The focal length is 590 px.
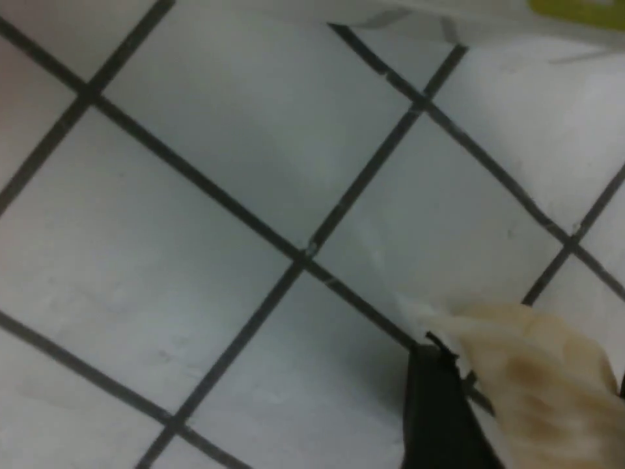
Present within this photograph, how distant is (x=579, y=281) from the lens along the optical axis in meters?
0.134

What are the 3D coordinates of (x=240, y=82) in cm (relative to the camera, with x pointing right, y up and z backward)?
(-1.3, 2.8, -10.8)

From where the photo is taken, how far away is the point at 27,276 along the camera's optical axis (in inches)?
3.98

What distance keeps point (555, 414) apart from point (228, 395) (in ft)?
0.201

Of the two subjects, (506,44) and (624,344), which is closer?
(506,44)

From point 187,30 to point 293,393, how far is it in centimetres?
7.1

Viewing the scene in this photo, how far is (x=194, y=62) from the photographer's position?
0.345 ft

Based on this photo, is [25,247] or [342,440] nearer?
[25,247]

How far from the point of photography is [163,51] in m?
0.103

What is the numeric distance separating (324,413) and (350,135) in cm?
5.6

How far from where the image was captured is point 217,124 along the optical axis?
4.24 inches

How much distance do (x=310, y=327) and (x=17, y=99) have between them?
0.066 metres

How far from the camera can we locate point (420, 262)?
123mm

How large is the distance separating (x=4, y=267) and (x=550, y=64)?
0.114 metres

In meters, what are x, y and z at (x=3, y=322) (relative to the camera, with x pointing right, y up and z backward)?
(-0.053, -0.015, -0.101)

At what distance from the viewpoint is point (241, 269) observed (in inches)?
4.40

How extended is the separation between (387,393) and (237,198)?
5.1cm

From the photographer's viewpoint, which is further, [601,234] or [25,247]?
[601,234]

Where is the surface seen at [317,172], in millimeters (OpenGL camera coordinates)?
(1, 12, -114)

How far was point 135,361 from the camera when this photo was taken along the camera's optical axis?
10.8cm

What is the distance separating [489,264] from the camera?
0.418ft
